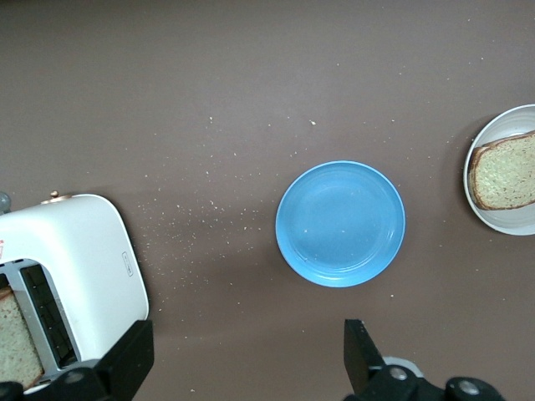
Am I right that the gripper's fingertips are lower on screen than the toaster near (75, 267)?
Yes
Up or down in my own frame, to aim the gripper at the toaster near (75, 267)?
Down
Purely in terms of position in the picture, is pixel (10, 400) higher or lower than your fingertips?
Lower
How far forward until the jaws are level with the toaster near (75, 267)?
Approximately 200 mm
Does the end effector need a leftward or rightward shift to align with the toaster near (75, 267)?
Left
